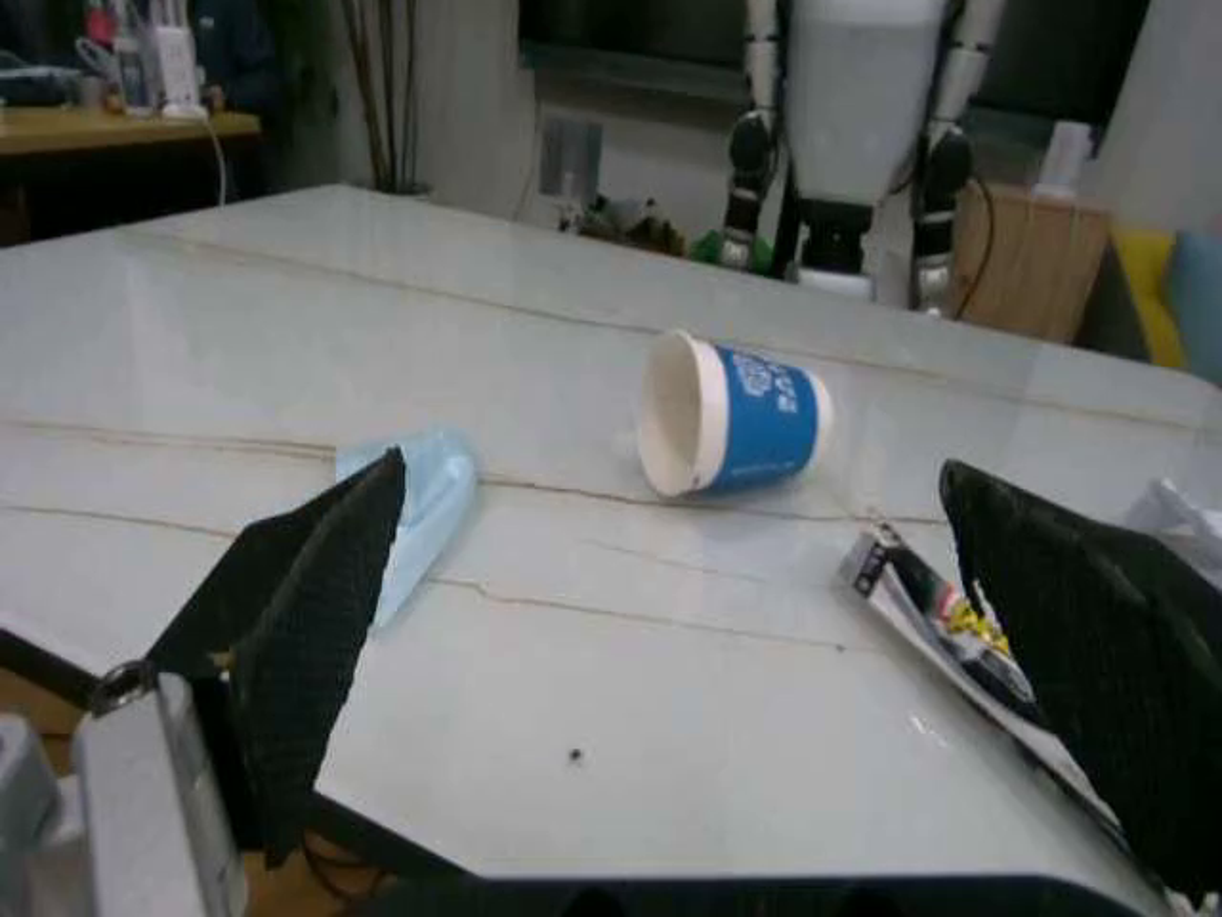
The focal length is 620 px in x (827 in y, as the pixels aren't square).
The estimate for the length of the cup seen at x=732, y=419 is 129 mm.
Measured from the camera, the cup seen at x=732, y=419 is 385 mm away.
